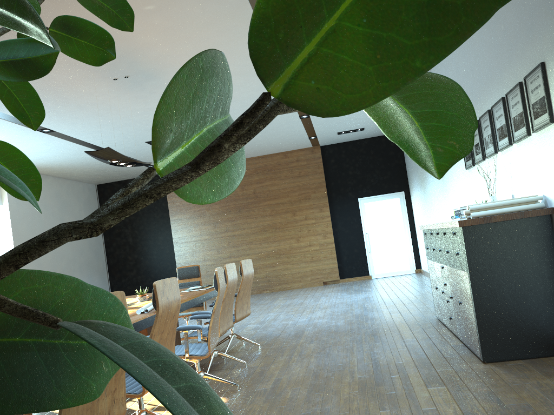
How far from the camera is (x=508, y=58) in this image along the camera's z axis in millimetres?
4461

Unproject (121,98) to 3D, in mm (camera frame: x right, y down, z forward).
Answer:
(-2295, -1936, 7073)

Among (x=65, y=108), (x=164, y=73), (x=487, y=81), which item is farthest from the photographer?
(x=65, y=108)

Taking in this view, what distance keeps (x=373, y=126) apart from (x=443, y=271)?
22.5 feet

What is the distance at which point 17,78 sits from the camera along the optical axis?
42.2 inches

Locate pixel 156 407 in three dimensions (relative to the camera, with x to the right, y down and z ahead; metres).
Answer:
(-1.05, 1.55, 4.15)

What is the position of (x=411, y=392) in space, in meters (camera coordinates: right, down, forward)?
(1.02, 1.23, 3.63)

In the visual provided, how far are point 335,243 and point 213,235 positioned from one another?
10.9 feet

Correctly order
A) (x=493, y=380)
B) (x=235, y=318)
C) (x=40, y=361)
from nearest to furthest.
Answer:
(x=40, y=361)
(x=493, y=380)
(x=235, y=318)

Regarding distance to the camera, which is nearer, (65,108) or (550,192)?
(550,192)

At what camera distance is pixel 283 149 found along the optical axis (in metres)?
12.7

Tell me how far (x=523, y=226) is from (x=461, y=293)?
2.80ft

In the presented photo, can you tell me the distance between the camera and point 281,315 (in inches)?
335

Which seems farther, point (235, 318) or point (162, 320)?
point (235, 318)

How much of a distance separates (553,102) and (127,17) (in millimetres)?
3397

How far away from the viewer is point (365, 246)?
41.5ft

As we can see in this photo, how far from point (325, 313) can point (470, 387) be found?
4474 millimetres

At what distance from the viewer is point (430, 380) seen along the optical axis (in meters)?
3.84

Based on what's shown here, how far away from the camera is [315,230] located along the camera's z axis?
12.8 meters

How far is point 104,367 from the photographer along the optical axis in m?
0.42

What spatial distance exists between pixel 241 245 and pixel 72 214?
4.46 meters

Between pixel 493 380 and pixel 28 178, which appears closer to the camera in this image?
pixel 28 178

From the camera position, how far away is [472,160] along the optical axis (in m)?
6.09
